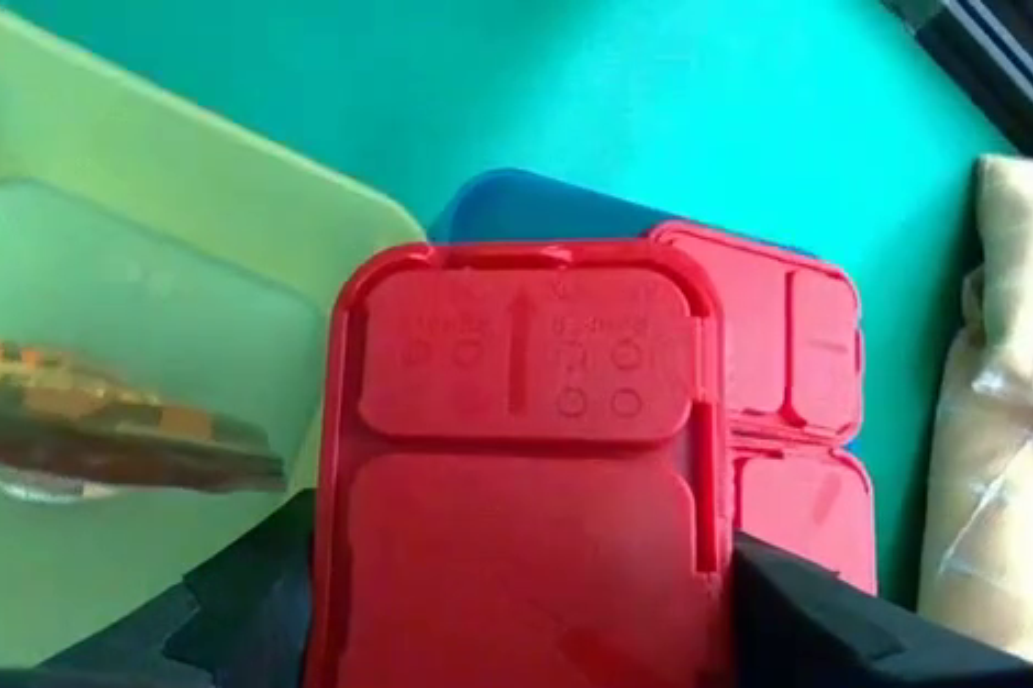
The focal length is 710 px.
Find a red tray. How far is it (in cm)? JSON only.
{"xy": [519, 660], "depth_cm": 7.5}
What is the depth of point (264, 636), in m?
0.07
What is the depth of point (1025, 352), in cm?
27.1
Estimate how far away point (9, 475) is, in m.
0.18
